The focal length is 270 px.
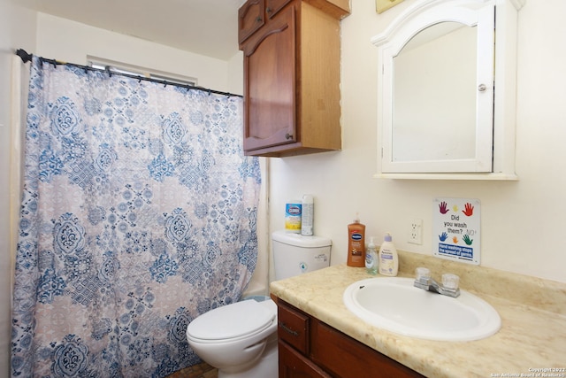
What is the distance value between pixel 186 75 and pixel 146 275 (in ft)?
5.41

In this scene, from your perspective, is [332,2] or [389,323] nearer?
[389,323]

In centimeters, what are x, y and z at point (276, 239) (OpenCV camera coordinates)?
(-4, 30, 160)

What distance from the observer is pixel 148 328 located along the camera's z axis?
164 cm

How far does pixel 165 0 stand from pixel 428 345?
7.09ft

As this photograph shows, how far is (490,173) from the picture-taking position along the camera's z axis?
820 mm

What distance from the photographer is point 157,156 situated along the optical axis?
1665mm

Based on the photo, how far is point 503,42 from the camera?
807mm

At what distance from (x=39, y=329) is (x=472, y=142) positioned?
2106 mm

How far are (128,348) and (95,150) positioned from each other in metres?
1.17

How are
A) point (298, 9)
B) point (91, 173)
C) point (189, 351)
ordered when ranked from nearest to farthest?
point (298, 9)
point (91, 173)
point (189, 351)

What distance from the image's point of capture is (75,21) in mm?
1874

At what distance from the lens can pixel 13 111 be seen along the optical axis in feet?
4.29

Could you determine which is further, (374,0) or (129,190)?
(129,190)

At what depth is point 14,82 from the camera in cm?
130

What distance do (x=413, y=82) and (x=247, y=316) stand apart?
1354 mm

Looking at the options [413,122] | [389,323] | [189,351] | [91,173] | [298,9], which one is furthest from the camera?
[189,351]

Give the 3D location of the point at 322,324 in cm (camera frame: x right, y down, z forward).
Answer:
(12, 42, 83)

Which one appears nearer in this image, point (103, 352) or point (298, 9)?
point (298, 9)

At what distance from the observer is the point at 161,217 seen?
1.67 meters

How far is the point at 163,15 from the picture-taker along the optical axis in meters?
1.82

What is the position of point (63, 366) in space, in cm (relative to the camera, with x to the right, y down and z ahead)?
(-116, 94, 142)

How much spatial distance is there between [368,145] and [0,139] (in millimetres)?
1611
